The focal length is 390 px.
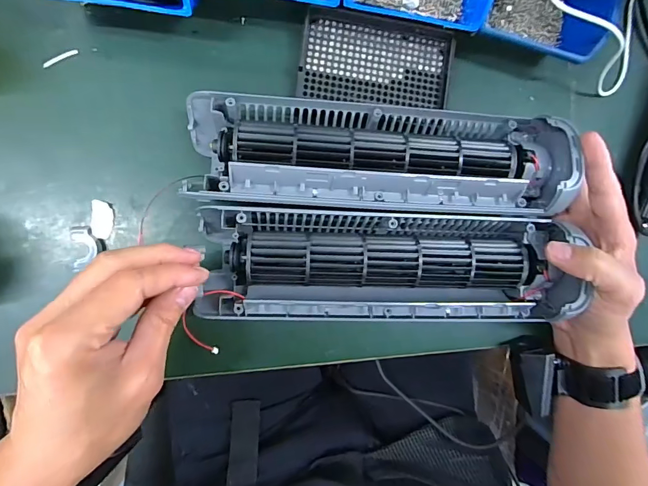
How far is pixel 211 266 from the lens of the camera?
0.33 metres

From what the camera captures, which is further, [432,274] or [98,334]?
[432,274]

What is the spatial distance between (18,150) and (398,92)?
33.4 centimetres

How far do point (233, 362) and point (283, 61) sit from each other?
0.27 metres

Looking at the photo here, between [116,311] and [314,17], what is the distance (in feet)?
0.95

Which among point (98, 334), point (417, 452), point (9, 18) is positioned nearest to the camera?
point (98, 334)

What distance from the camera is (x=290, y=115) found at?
1.042ft

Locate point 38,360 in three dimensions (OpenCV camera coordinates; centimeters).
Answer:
(-14.1, 5.8, 19.0)

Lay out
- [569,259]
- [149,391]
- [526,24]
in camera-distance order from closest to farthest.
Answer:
[149,391] → [569,259] → [526,24]

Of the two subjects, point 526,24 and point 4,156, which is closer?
point 4,156

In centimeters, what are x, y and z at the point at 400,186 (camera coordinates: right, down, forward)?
(5.8, -4.3, 29.3)

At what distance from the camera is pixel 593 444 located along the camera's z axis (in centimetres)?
34.6

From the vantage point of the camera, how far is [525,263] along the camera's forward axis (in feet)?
1.03

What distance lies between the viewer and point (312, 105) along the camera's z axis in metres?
0.32

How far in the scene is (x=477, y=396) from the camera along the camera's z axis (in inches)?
28.76

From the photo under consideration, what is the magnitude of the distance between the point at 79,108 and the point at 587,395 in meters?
0.51

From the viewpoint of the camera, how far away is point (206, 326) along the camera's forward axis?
34.4cm

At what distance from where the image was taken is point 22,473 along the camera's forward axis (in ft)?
0.68

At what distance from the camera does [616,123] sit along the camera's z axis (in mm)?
398

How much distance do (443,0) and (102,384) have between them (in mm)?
396

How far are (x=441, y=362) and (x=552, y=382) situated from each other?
15.6cm

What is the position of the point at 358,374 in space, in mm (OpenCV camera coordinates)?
(46, 176, 514)
